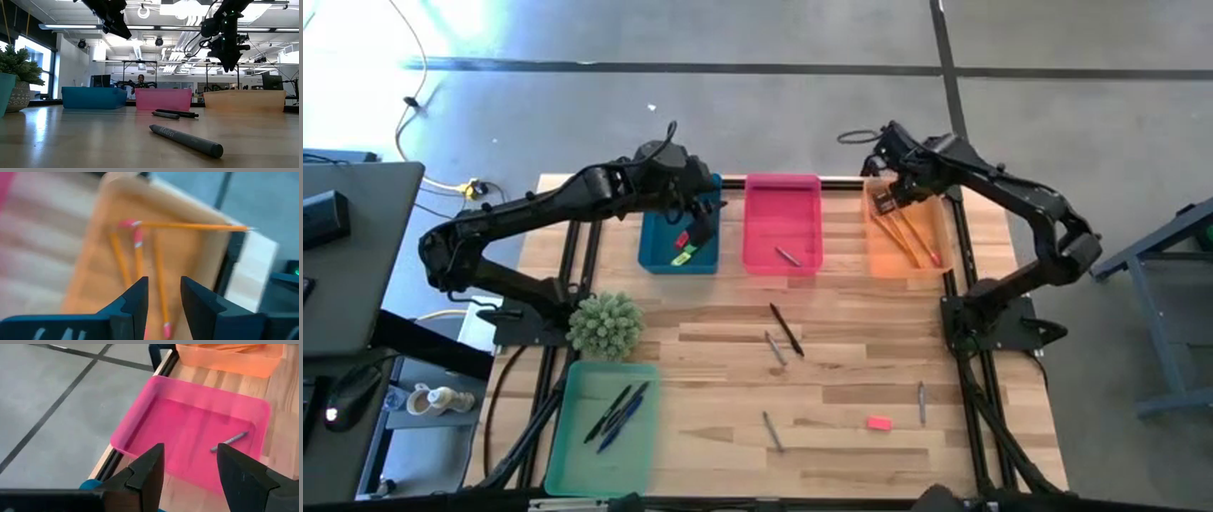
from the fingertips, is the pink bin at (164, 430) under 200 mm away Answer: Nope.
